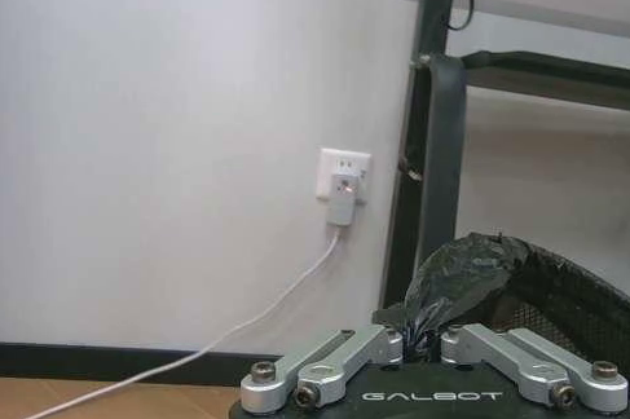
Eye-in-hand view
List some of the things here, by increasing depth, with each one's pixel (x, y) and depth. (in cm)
white power plug: [344, 188]; 83.6 cm
white wall outlet: [331, 161]; 85.5 cm

